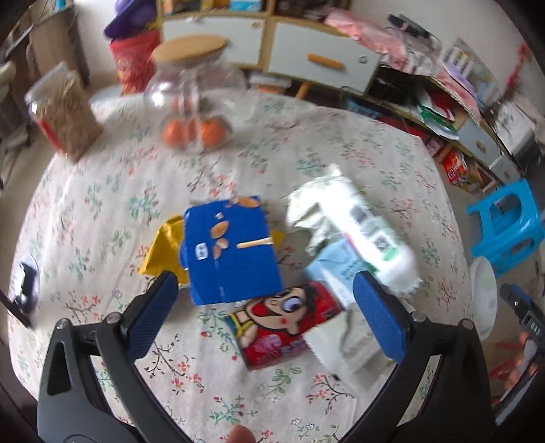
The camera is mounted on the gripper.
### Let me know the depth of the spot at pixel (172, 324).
~0.157 meters

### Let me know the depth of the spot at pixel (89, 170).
~0.215 meters

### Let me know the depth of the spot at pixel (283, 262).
~0.202 meters

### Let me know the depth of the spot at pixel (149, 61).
~0.579 meters

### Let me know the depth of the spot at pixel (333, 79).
~0.593 meters

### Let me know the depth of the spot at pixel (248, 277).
~0.153 meters

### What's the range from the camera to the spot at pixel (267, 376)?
~0.149 meters

